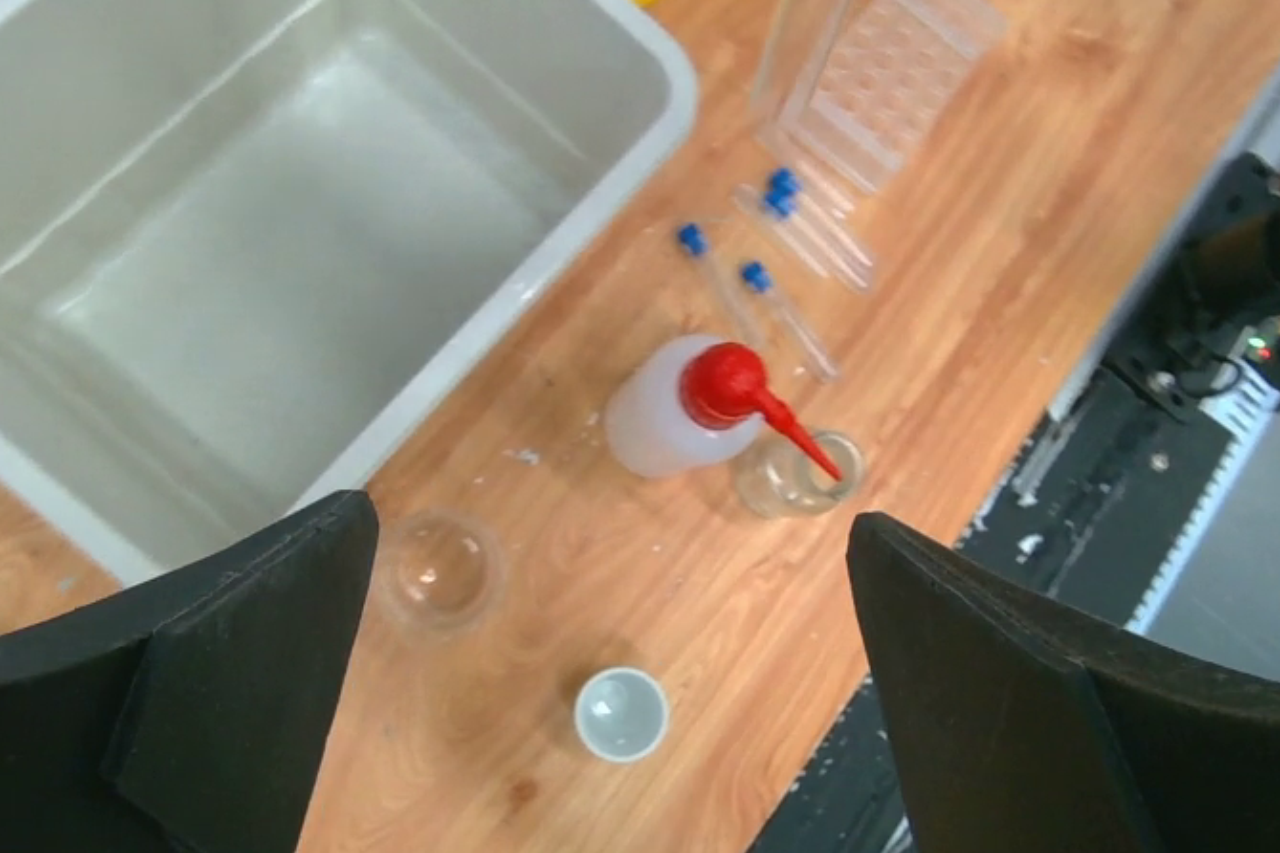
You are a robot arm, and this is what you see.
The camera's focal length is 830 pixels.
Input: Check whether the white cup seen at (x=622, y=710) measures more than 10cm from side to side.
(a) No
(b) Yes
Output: a
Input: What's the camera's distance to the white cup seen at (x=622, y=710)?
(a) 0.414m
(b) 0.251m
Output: a
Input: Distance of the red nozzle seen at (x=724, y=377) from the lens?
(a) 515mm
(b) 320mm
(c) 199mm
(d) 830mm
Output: b
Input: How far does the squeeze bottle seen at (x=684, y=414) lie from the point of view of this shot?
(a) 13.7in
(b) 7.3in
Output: a
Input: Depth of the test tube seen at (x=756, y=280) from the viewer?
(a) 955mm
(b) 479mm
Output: b
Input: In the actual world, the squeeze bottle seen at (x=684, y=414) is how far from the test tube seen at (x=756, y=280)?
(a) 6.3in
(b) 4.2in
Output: a
